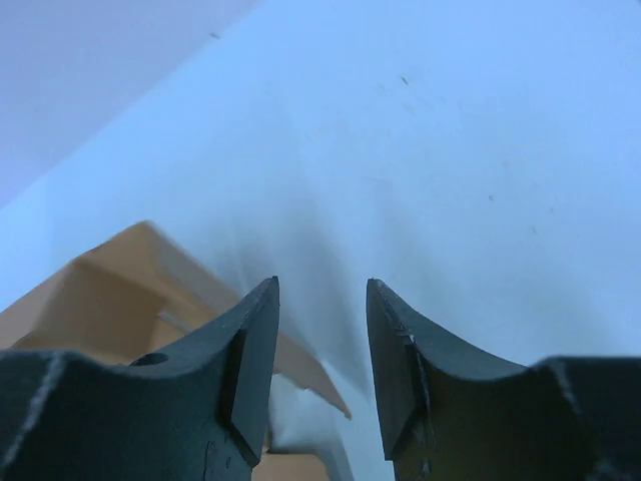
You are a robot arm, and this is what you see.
Estimate depth: the point at column 209, row 61. Give it in mm. Just the number. -> 518
Camera distance of the point at column 220, row 458? Give it in mm. Just the number. -> 72
Camera distance of the point at column 569, row 316? Give it in mm. Just the number. -> 257
Estimate how far from the lens the point at column 208, row 100 is. Give it in mm. Just the number. -> 494
So how far away from us is the point at column 302, row 183 in this picture? Give it in mm. Just the number. -> 388
